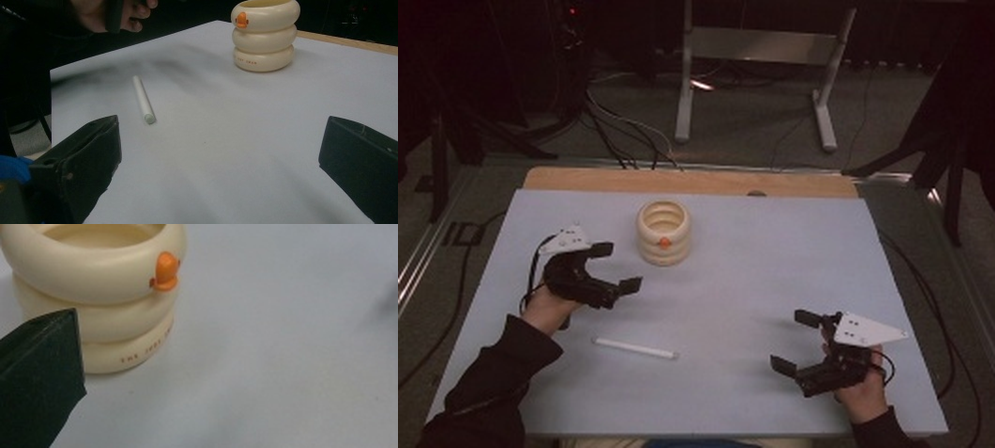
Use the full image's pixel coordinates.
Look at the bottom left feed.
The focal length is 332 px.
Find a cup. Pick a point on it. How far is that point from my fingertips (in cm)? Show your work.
Where the fingertips would meet: at (241, 331), depth ≈ 11.4 cm
Cup: at (93, 272), depth ≈ 16.2 cm
Ahead = object depth - fingertip depth = 16.2 - 11.4 = 4.8 cm
Right of the fingertips ≈ -6.8 cm
Down from the fingertips ≈ -2.6 cm
Distance = √(ahead² + right² + down²) = √(4.8² + (-6.8)² + (-2.6)²) = 8.7 cm
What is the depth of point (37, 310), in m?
0.188
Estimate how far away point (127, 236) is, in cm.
23.6
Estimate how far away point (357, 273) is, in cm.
38.6
